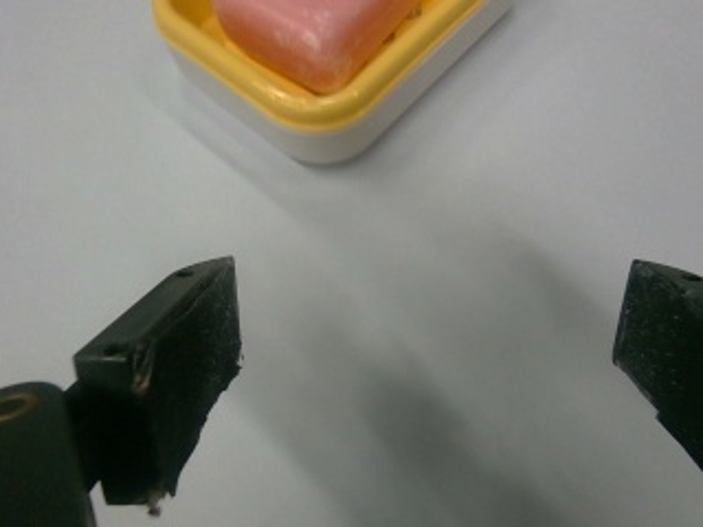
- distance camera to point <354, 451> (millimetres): 144
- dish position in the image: <335, 113>
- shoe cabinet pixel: no shoe cabinet in this image
